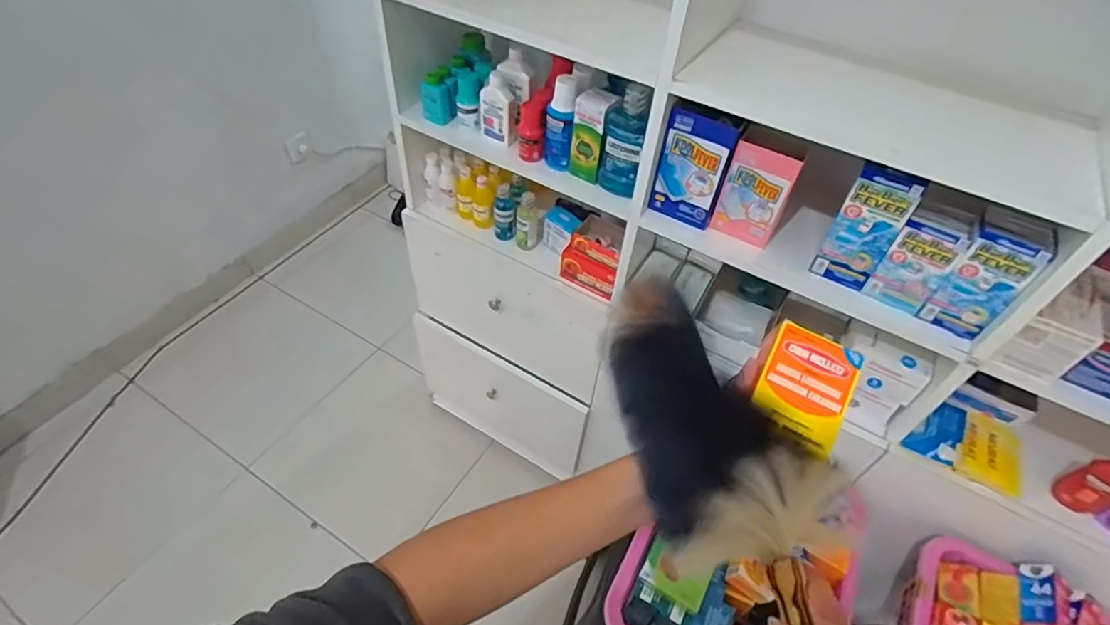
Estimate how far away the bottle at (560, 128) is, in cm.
86.7
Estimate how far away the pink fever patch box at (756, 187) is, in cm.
78.3
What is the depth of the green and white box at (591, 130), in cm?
86.2
